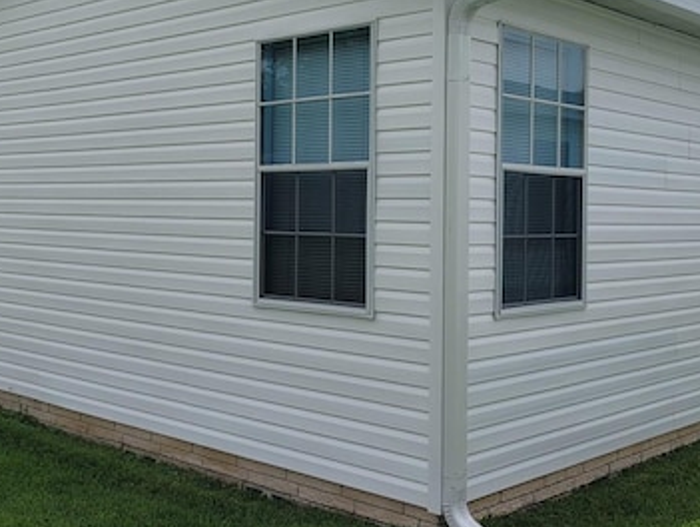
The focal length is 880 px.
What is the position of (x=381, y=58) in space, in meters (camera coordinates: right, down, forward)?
(0.17, -1.06, 4.52)

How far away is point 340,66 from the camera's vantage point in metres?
4.78

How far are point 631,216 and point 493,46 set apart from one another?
69.3 inches

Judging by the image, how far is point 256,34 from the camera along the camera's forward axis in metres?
5.20

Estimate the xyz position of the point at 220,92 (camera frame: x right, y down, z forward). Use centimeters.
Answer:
(-81, -106, 544)

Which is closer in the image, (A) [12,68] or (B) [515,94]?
(B) [515,94]

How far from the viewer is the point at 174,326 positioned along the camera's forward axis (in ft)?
19.1

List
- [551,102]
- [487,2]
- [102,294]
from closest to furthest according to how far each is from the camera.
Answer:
[487,2] → [551,102] → [102,294]

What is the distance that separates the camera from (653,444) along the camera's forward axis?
6.06 metres

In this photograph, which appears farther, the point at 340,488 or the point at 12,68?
the point at 12,68

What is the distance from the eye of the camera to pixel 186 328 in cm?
572

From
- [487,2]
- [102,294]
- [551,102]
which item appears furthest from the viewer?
[102,294]

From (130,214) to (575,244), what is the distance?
300 centimetres

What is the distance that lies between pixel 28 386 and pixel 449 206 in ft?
14.0

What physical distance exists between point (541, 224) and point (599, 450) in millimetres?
1504

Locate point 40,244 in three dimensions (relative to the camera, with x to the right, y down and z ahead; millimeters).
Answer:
(-2422, -155, 6951)

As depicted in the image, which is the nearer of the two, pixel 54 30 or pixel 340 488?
pixel 340 488

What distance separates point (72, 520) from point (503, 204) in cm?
281

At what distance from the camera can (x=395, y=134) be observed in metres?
4.49

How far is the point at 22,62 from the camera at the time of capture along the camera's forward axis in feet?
23.3

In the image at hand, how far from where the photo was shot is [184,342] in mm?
5737

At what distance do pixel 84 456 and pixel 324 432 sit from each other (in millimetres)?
2012

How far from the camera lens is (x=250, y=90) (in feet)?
17.3
